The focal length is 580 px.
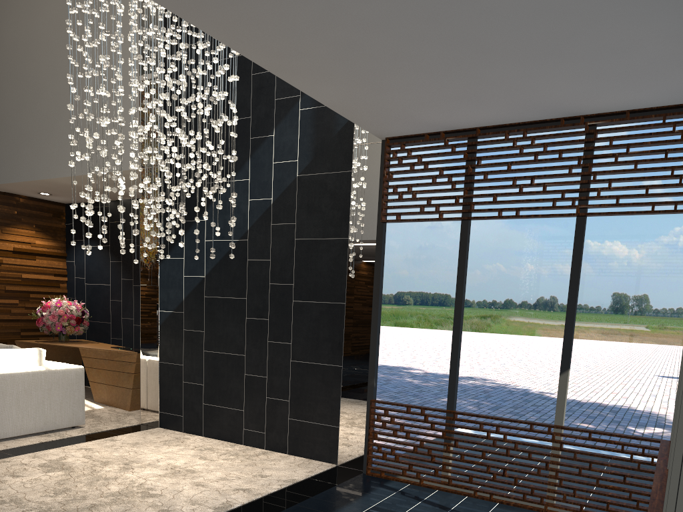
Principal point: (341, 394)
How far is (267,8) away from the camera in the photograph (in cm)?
267

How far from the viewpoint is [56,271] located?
29.0 feet

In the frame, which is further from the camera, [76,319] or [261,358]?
[76,319]

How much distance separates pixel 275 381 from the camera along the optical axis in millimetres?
5549

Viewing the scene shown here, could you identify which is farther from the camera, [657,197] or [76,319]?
[76,319]

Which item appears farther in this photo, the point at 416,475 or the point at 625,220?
the point at 416,475

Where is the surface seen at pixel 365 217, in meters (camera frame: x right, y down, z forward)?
(0.21, -1.50, 4.88)

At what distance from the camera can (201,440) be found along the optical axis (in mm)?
5948

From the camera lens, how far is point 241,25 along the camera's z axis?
2.85 metres

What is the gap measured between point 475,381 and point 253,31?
2.82 metres

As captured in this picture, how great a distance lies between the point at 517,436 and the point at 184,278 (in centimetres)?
374

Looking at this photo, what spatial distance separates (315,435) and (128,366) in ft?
10.6

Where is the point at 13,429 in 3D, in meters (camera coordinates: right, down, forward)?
(-3.18, 0.34, 5.58)

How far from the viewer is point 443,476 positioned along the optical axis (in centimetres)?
465

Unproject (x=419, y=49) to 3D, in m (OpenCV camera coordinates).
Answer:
(0.41, -1.80, 3.00)

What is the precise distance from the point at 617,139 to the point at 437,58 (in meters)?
1.48

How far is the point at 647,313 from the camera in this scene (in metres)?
3.89

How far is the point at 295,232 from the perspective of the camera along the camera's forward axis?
5256 millimetres

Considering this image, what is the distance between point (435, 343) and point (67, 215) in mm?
6907

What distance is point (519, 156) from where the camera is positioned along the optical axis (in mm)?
4120

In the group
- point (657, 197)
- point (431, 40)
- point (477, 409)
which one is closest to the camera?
point (431, 40)

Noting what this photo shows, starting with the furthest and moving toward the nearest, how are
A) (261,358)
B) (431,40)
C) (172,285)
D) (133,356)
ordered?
(133,356), (172,285), (261,358), (431,40)

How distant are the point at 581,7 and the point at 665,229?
1.77 meters
